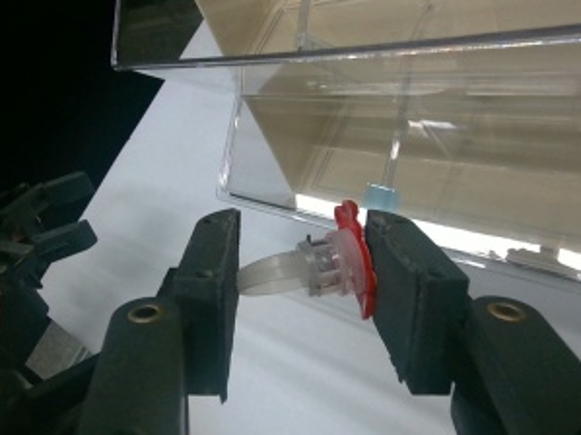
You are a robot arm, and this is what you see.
* **the surface at 488,22 depth value (centimeters):** 21.1
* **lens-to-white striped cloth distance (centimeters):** not visible
* **camera depth of the surface at 298,115 (centimeters):** 35.7
* **red disc position in the image:** 368,270
